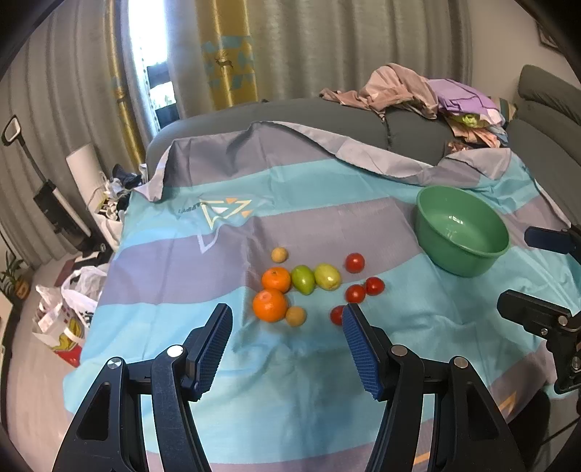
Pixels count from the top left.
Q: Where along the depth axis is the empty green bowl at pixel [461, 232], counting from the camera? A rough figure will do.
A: 0.38 meters.
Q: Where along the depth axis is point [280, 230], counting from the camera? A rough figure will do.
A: 0.41 meters.
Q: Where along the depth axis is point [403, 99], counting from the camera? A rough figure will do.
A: 0.50 meters.
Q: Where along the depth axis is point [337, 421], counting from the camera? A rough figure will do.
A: 0.18 meters.
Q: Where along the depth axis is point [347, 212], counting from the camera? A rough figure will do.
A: 0.42 meters.
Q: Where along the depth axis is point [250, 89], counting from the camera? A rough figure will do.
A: 0.84 meters.
